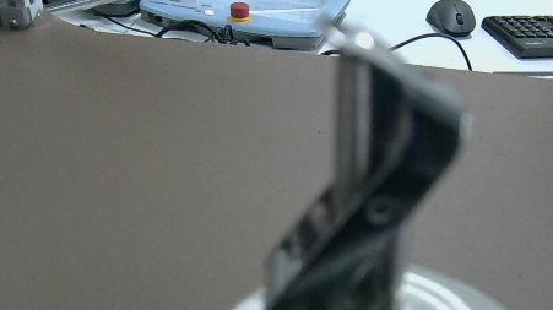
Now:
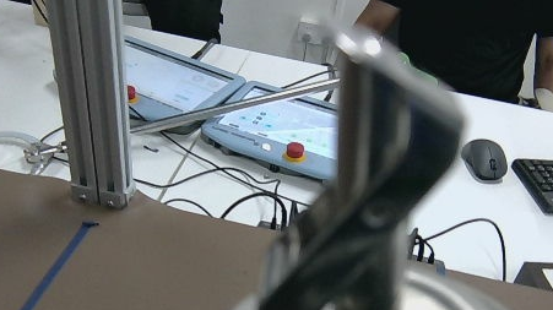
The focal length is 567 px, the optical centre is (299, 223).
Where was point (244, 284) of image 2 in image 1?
[164, 80]
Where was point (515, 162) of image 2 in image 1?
[485, 20]
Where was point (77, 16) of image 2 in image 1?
out of view
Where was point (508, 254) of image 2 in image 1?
hidden
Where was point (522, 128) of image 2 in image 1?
out of view
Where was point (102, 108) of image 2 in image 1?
out of view
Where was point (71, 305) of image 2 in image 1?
out of view
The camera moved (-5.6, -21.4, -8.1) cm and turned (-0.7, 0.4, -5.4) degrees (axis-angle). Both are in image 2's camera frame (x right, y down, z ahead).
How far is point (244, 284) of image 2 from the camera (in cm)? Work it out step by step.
In image 1: (164, 80)
Lens distortion: small
Without the rotation = (164, 80) rotated by (0.7, -0.4, 5.4) degrees = (174, 60)
Parallax in y = 60 - 284 = -224 px
Pixels from centre = 60 - 223 = -163 px
Depth = (focal length × move down - pixels from centre × move ahead) / parallax = (567 × (-21.4) - (-163) × (-8.1)) / (-224) = (-12133.8 - 1320.3) / (-224) = -13454.1 / (-224) = 60.1 cm
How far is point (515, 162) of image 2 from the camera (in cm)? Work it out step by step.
In image 1: (485, 20)
Lens distortion: small
Without the rotation = (485, 20) rotated by (0.7, -0.4, 5.4) degrees = (500, 31)
Parallax in y = 31 - 162 = -131 px
Pixels from centre = 31 - 223 = -192 px
Depth = (focal length × move down - pixels from centre × move ahead) / parallax = (567 × (-21.4) - (-192) × (-8.1)) / (-131) = (-12133.8 - 1555.2) / (-131) = -13689 / (-131) = 104.5 cm
